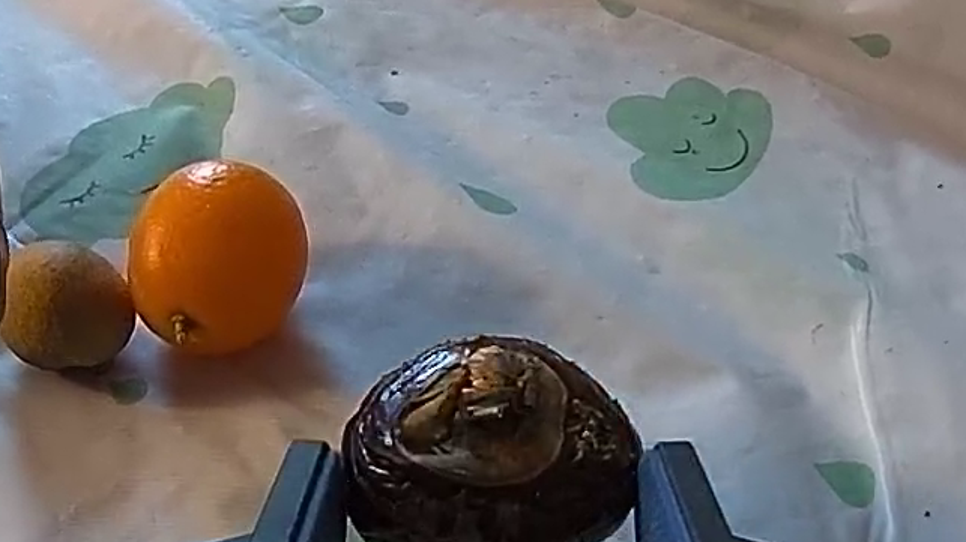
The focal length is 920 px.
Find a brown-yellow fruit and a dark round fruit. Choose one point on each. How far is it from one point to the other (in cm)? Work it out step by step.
Brown-yellow fruit: at (68, 307), depth ≈ 15.9 cm
Dark round fruit: at (493, 463), depth ≈ 11.3 cm
Difference in the image plane ≈ 8.0 cm
Depth difference = 15.9 − 11.3 = 4.6 cm
Straight-line distance = √(difference in the image plane² + depth difference²) = √(8.0² + 4.6²) = 9.2 cm
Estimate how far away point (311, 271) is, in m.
0.194
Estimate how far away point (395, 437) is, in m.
0.117
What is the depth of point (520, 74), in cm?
26.4
